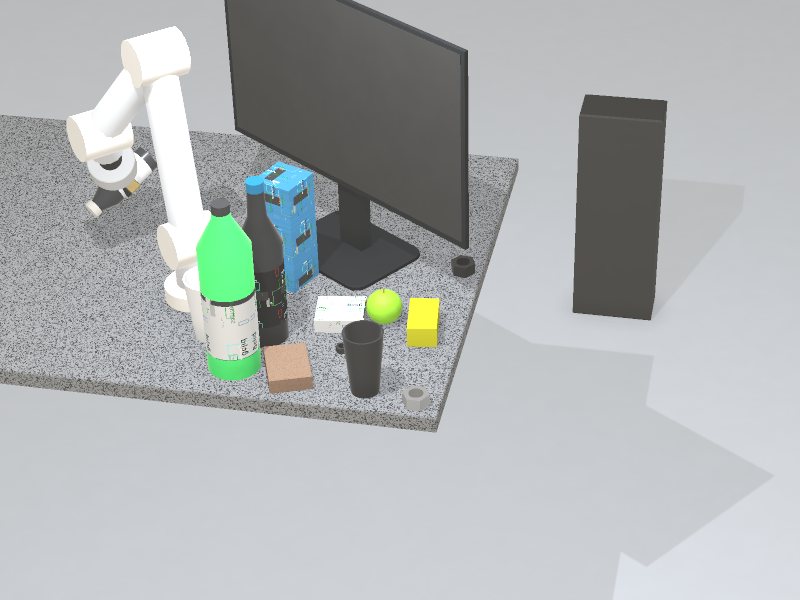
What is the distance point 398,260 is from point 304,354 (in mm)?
337

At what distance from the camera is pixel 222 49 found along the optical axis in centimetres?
603.4

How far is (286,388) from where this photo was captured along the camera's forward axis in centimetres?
302.6

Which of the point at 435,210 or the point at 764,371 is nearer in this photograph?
the point at 435,210

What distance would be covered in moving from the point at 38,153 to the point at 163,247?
2.026 ft

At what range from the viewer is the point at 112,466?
4.308 m

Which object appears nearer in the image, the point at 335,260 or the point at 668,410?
the point at 335,260

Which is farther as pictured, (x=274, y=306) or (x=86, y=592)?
(x=86, y=592)

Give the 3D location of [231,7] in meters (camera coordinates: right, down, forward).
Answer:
(-0.297, -0.515, 3.311)

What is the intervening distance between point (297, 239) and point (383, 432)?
1249 millimetres

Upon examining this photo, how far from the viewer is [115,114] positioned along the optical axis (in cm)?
311.4

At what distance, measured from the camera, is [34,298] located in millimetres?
3270

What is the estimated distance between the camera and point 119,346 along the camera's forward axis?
10.321 feet

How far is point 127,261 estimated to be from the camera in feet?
11.025

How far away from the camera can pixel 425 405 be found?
298.5 cm

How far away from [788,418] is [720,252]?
71.7 centimetres

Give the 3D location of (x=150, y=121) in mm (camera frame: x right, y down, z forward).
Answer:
(-410, -293, 3087)

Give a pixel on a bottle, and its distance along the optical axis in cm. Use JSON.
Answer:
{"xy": [266, 266], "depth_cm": 304.3}
